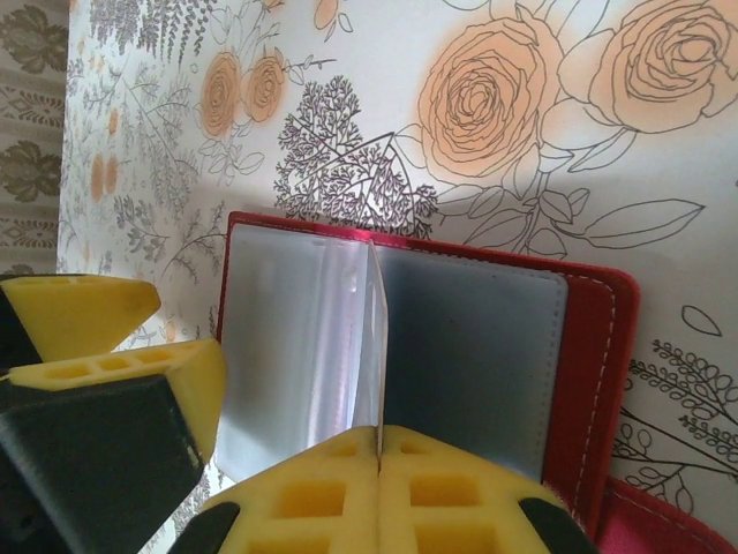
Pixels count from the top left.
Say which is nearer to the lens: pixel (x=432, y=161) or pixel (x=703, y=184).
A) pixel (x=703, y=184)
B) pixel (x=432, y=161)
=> A) pixel (x=703, y=184)
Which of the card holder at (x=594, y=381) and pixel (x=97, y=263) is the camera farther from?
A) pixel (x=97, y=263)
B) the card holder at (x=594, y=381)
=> A) pixel (x=97, y=263)
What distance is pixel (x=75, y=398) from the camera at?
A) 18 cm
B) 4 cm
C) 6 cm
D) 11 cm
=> D) 11 cm
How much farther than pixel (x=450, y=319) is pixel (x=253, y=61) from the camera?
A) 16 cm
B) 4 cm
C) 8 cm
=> C) 8 cm
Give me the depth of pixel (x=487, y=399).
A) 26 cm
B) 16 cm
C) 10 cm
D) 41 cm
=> C) 10 cm
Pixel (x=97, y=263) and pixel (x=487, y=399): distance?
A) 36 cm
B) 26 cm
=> A) 36 cm
